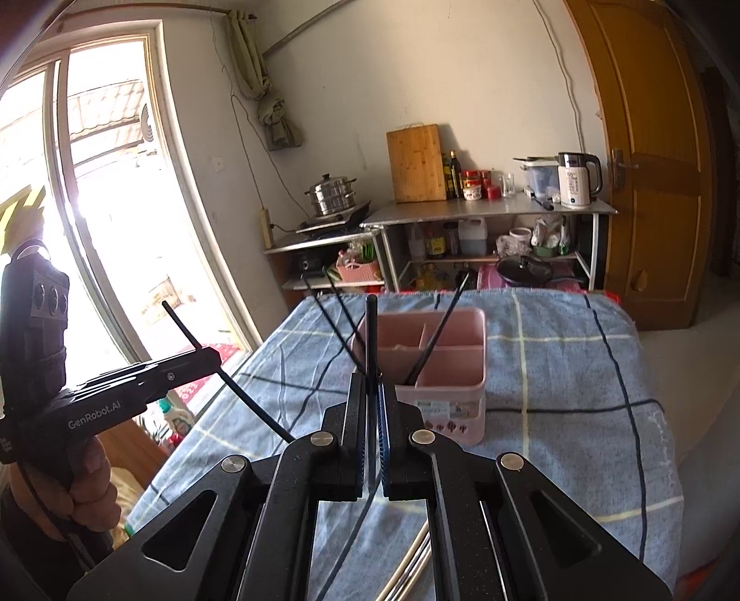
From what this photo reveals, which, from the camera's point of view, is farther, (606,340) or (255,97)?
(255,97)

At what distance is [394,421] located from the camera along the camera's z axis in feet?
0.287

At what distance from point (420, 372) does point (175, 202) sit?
156.8cm

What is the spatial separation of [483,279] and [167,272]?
3996mm

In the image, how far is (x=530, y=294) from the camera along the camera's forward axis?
1.727ft

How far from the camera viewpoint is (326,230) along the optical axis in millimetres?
1422

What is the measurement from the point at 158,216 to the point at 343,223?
2.420 meters

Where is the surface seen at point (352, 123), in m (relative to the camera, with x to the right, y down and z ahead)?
(-0.095, -1.133, 1.460)

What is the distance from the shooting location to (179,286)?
3.379m

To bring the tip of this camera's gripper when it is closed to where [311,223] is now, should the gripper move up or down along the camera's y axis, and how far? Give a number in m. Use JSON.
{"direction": "up", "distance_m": 0.505}

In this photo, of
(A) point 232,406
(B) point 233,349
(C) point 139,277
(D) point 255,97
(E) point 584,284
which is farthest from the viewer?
(C) point 139,277

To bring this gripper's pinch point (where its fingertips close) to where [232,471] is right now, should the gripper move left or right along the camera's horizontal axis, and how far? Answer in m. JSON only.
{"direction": "left", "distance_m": 0.037}

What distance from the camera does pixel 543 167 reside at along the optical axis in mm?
1031

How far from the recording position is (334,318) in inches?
25.77

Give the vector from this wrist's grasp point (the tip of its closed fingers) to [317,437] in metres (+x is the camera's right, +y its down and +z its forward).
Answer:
(-0.016, 0.001, -0.052)

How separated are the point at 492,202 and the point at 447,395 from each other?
1.258 m

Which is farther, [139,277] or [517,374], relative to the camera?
[139,277]

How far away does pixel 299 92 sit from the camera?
141.2cm

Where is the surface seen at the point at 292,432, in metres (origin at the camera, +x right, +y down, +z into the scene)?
(-0.116, 0.186, 0.393)

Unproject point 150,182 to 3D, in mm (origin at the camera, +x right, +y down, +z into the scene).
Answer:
(-2223, -1299, 2042)

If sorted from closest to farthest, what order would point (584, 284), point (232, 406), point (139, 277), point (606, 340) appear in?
point (606, 340) < point (232, 406) < point (584, 284) < point (139, 277)

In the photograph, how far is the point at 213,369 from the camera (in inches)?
6.50

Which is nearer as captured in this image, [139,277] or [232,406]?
[232,406]

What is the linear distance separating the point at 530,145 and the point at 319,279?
143.8cm

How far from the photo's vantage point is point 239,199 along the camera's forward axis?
4.579 ft

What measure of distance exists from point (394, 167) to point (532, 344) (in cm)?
139.7

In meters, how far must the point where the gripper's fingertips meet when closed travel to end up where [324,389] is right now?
0.355
